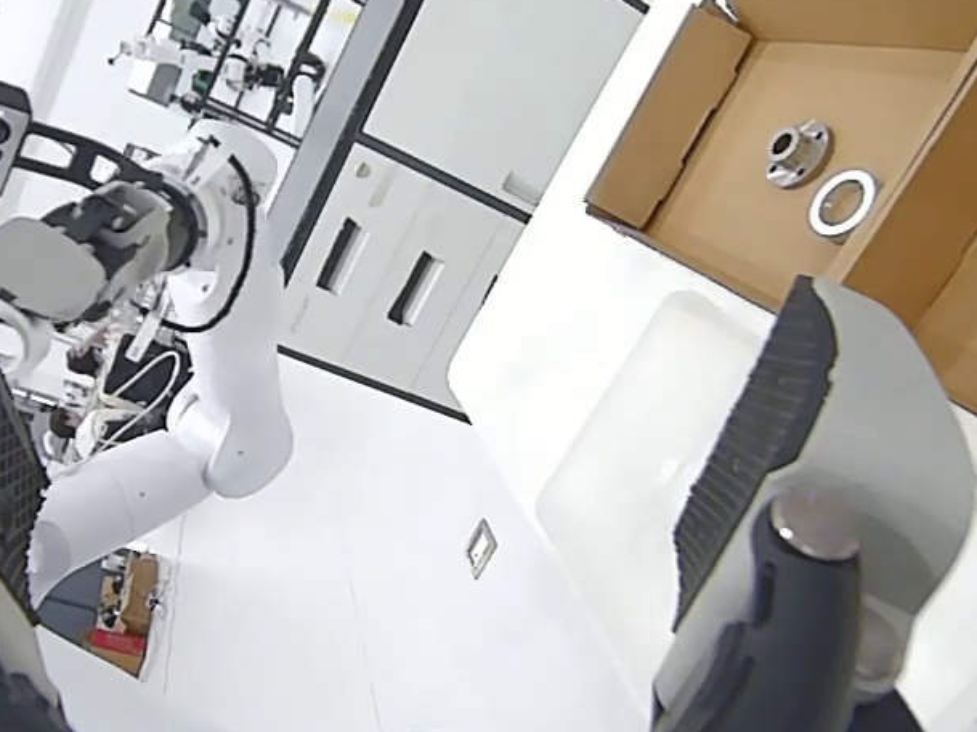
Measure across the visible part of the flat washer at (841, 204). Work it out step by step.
Physical span ≈ 5.4 cm
Edges: (818, 235), (865, 172)
Apparent span = sqrt((865 - 818)^2 + (235 - 172)^2) = 79 px
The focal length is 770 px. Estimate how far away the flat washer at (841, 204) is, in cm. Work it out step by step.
Distance = focal length * physical span / apparent span = 770 * 5.4 / 79 = 52.6 cm
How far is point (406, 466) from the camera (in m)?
3.309
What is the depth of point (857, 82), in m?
0.567
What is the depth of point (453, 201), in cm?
118.5
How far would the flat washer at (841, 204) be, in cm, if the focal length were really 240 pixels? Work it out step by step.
Distance = focal length * physical span / apparent span = 240 * 5.4 / 79 = 16.4 cm
